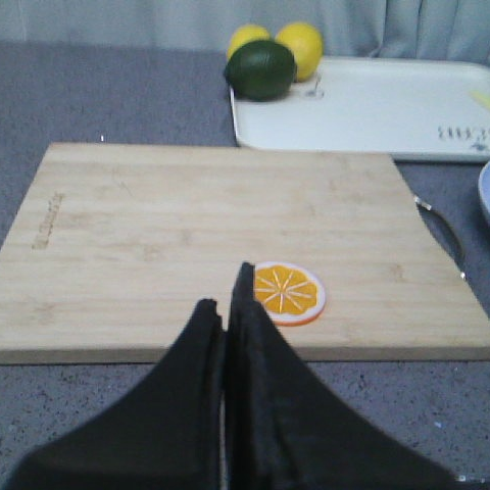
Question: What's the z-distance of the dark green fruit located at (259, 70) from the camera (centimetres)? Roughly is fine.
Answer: Approximately 59 centimetres.

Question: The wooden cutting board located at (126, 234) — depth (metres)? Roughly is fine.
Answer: Approximately 0.38 metres.

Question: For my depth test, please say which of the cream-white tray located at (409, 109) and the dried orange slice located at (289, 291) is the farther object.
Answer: The cream-white tray.

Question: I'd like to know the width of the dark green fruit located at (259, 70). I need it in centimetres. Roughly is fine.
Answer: Approximately 8 centimetres.

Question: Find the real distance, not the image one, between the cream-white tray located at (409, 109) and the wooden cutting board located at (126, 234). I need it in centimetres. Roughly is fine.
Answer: Approximately 42 centimetres.

